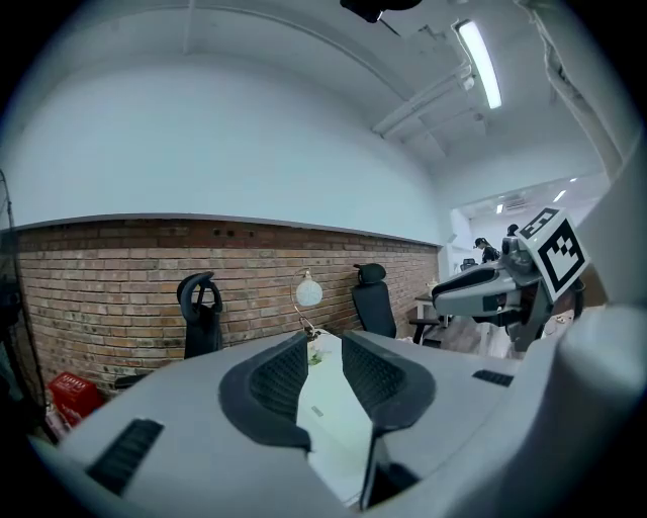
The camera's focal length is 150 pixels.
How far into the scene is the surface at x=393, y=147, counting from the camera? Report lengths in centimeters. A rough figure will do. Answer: about 172 cm
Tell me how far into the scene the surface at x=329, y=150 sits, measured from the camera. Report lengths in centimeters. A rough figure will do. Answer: about 105 cm
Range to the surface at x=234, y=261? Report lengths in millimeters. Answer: about 762 mm
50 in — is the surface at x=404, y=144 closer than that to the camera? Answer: no
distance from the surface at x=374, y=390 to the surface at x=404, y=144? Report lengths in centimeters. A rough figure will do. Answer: about 298 cm
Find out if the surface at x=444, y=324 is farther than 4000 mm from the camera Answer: no
